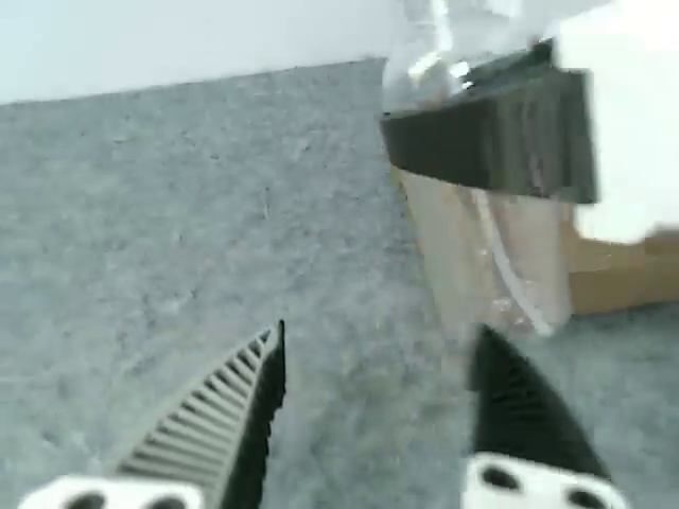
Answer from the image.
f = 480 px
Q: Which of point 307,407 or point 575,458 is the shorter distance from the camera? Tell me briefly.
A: Point 575,458, by the look of it.
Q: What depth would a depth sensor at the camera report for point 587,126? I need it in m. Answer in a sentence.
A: The depth is 0.096 m.
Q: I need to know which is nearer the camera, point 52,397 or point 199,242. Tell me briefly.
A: Point 52,397, by the look of it.
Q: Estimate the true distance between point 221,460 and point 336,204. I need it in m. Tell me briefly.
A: Close to 0.227 m.
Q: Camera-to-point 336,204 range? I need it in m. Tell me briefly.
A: Close to 0.297 m.
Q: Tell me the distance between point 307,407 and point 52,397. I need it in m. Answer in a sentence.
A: The distance is about 0.120 m.
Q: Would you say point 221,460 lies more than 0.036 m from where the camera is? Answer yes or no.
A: Yes
